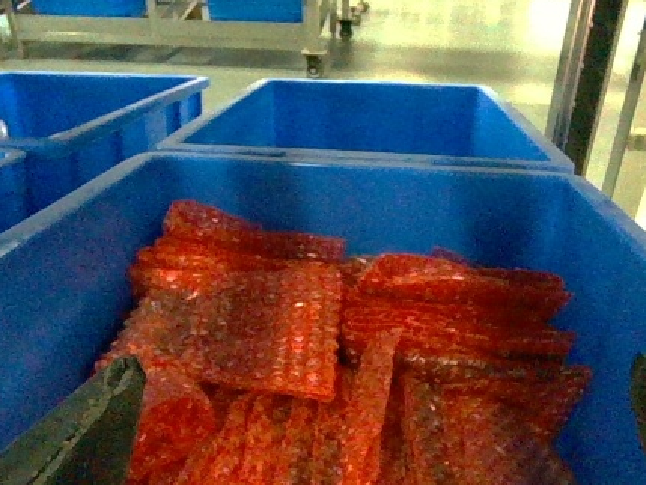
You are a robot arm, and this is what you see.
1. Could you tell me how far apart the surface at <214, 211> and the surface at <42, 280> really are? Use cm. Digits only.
15.4
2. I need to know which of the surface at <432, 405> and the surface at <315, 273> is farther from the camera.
surface at <315, 273>
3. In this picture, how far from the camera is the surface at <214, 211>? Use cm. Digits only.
45.4
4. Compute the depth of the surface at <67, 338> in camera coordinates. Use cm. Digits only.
34.7
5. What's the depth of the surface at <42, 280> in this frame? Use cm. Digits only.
32.4
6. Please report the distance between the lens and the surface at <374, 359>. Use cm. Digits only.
34.4
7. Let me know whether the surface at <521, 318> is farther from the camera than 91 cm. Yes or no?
no
